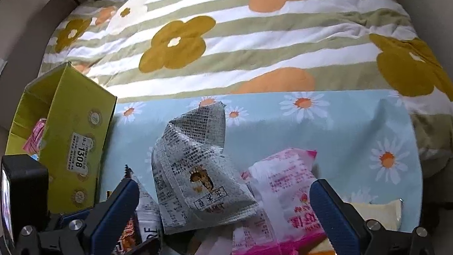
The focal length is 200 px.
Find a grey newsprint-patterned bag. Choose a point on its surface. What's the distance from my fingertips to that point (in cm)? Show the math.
Where the fingertips would meet: pixel (223, 179), depth ≈ 12.9 cm
Grey newsprint-patterned bag: pixel (195, 162), depth ≈ 17.1 cm
Ahead = object depth - fingertip depth = 17.1 - 12.9 = 4.2 cm
Right of the fingertips ≈ -2.4 cm
Down from the fingertips ≈ -0.4 cm
Total distance = √(ahead² + right² + down²) = √(4.2² + (-2.4)² + (-0.4)²) = 4.9 cm
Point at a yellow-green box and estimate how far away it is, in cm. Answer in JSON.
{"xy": [73, 138], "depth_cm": 23.3}
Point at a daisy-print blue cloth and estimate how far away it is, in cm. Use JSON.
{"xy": [338, 128], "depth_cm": 20.5}
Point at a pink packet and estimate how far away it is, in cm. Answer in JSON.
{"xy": [275, 205], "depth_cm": 14.6}
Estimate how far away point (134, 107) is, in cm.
34.1
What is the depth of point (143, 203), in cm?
19.7
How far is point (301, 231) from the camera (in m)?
0.130
